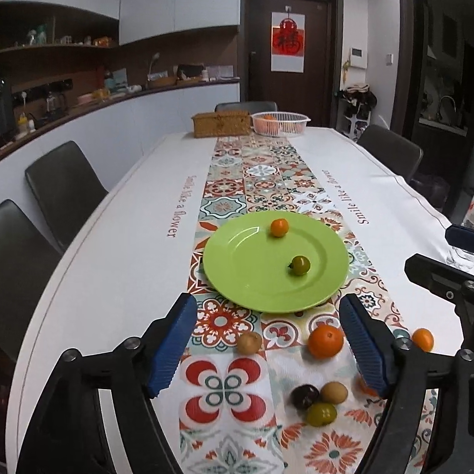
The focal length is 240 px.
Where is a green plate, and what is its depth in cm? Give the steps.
Pixel: (246, 262)
Opposite edges: (203, 262), (348, 262)
Size in pixels = 348 − 203 = 145 px
Physical size ≈ 21.3 cm
Depth = focal length × physical size ÷ size in pixels = 240 × 21.3 ÷ 145 = 35.3 cm
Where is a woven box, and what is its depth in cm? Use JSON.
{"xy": [231, 123], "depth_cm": 93.7}
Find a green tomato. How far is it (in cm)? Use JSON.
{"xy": [321, 414], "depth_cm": 17.0}
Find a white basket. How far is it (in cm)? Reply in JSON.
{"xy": [284, 123], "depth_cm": 94.8}
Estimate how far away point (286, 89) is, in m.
2.071
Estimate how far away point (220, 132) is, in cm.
95.4
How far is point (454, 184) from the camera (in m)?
1.169
